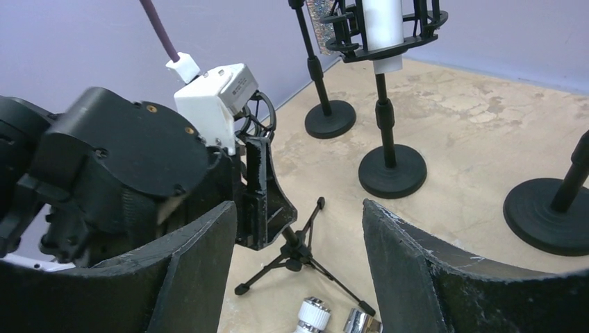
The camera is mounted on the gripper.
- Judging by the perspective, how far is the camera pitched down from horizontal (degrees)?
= 44
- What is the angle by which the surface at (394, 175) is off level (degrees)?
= 5
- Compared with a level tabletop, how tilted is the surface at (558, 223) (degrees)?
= 4
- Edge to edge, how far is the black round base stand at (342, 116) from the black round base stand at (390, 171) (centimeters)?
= 9.2
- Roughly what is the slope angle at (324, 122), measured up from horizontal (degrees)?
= 5
